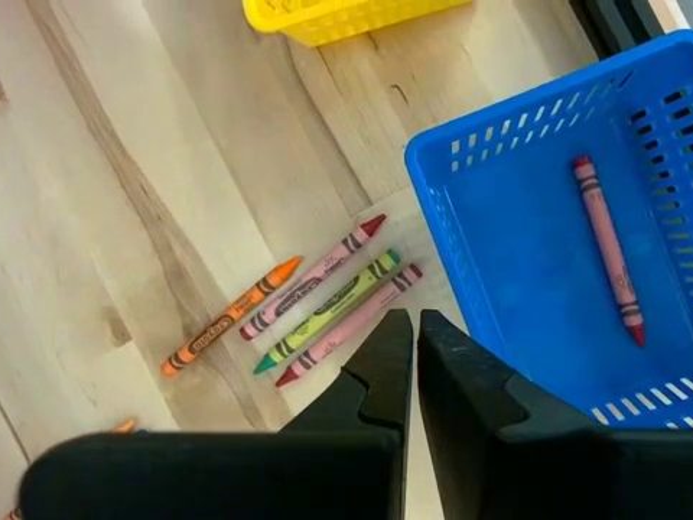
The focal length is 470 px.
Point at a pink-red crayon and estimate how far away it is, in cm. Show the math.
Location: (586, 174)
Opposite edges: (580, 158), (642, 346)
Size in pixels = √((642 − 580)² + (346 − 158)²) = 198 px
True size ≈ 9.2 cm
Depth = focal length × true size ÷ size in pixels = 470 × 9.2 ÷ 198 = 21.8 cm
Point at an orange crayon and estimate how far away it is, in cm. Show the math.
Location: (243, 305)
Opposite edges: (163, 374), (300, 257)
Size in pixels = √((300 − 163)² + (374 − 257)²) = 180 px
True size ≈ 9.5 cm
Depth = focal length × true size ÷ size in pixels = 470 × 9.5 ÷ 180 = 24.8 cm
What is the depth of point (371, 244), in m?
0.231
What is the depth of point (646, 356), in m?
0.219
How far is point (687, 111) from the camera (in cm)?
17.8
